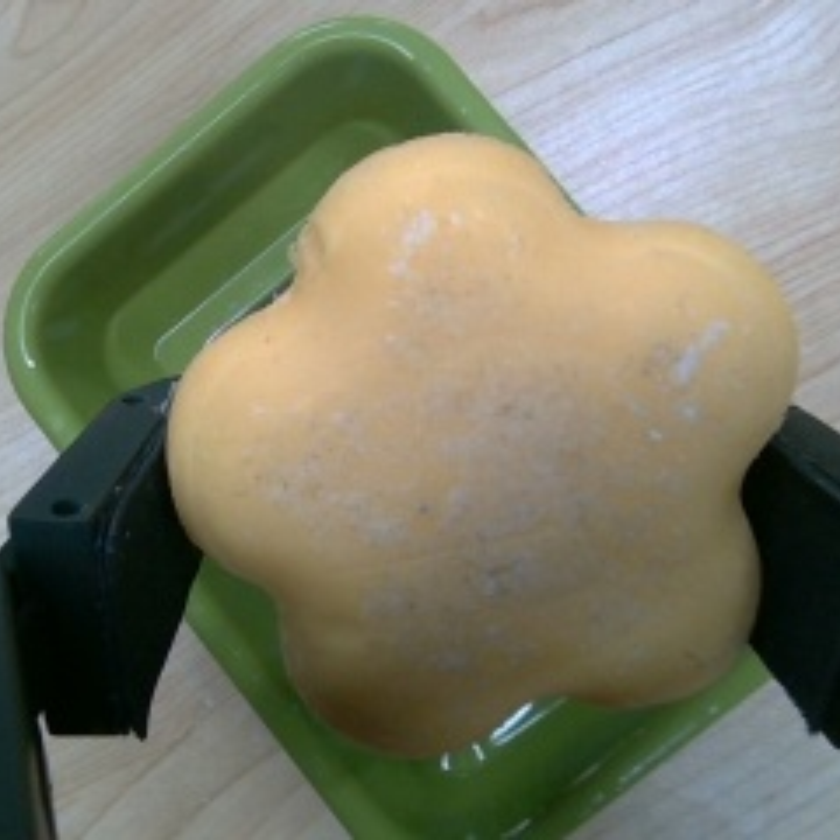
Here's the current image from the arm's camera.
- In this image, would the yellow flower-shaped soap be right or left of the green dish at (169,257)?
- right
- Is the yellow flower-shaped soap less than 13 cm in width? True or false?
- true
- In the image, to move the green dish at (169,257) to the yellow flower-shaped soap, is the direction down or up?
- down
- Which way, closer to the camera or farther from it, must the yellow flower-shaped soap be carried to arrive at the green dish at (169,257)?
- farther
